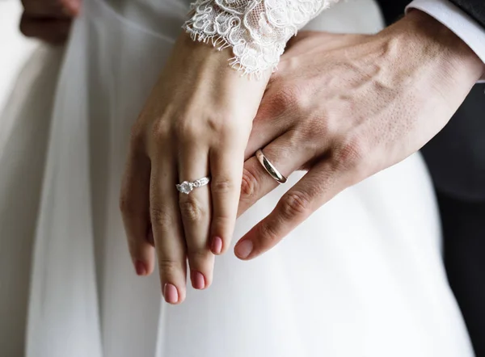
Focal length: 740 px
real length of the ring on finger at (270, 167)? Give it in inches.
0.9 in

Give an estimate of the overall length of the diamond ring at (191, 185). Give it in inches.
0.7 in

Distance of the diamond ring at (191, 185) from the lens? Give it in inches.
15.5 in

